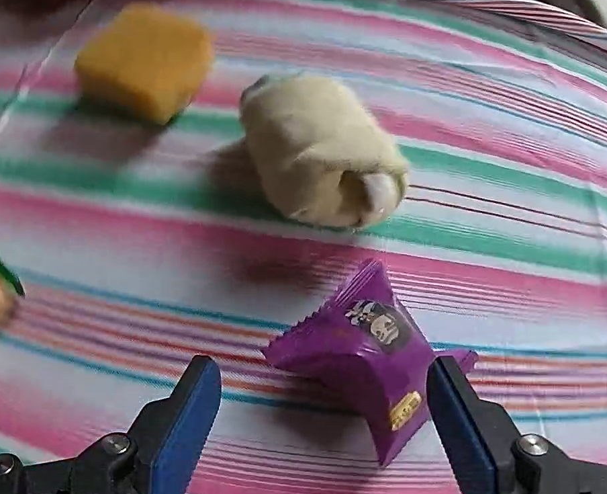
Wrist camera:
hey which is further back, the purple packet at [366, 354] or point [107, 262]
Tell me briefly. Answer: Probably point [107, 262].
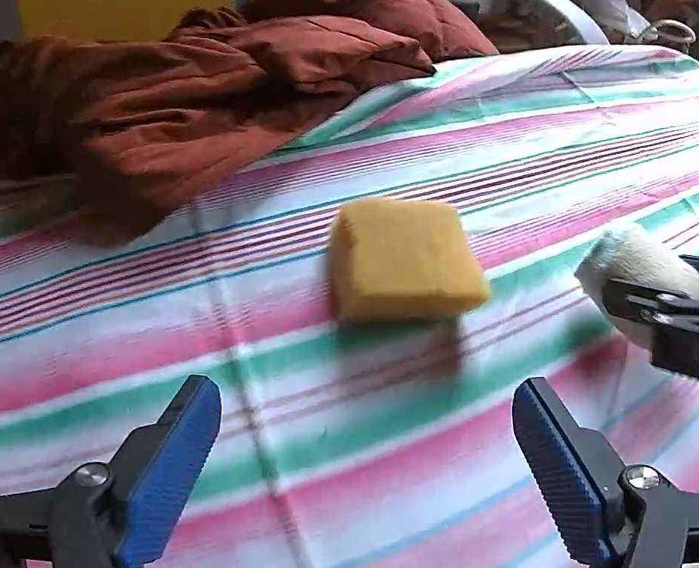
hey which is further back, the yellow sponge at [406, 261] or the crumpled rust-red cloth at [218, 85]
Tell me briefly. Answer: Probably the crumpled rust-red cloth.
